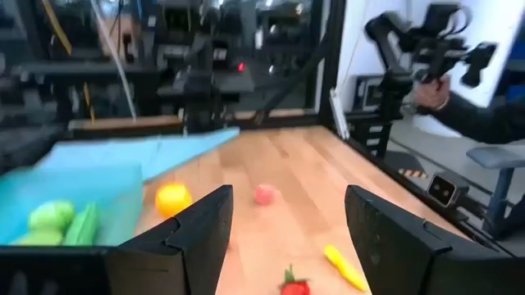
**Suppose the image were accidentally flipped left-to-right. On which side of centre would the orange ball-shaped fruit at (172,197) then be, right or left?**
right

**If the cucumber at (80,233) tows the orange ball-shaped fruit at (172,197) behind it, which way is the pair heading in the image, right or left?**
left

